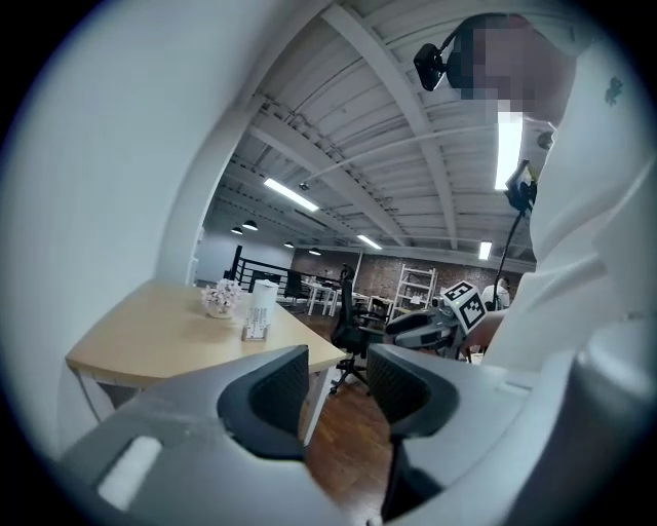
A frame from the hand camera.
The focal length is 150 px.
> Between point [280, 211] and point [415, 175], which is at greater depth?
point [280, 211]
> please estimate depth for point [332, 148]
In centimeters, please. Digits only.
200
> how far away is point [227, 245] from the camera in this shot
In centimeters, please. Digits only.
388
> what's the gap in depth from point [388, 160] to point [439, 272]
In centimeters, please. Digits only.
202
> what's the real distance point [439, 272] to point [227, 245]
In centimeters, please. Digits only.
614
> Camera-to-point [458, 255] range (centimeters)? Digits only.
383
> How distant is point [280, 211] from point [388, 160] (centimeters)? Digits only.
309
